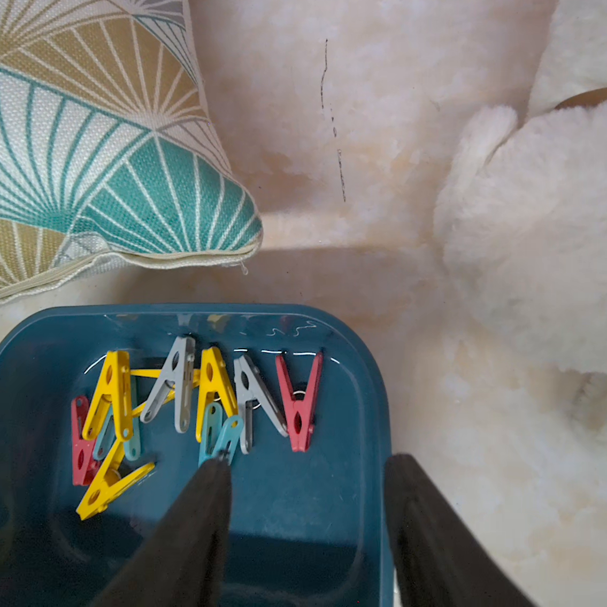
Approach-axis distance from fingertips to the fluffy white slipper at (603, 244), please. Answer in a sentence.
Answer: The forward distance from the fingertips along the tool axis to the fluffy white slipper at (603, 244) is 6.3 centimetres.
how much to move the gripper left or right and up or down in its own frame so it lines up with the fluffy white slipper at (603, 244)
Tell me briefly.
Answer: Move 11.0 centimetres to the right and 4.0 centimetres up.
